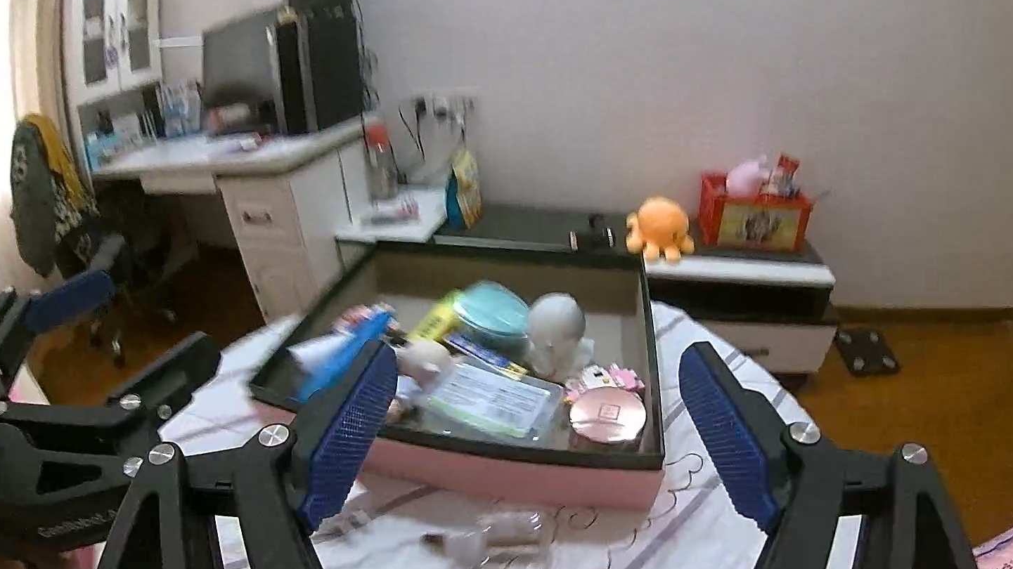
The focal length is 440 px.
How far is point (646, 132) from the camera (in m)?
1.301
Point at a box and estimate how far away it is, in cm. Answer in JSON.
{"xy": [436, 452], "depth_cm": 22.4}
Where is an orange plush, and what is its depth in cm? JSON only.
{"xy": [659, 226], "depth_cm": 111.3}
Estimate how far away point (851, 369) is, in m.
1.157
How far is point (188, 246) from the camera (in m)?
1.904
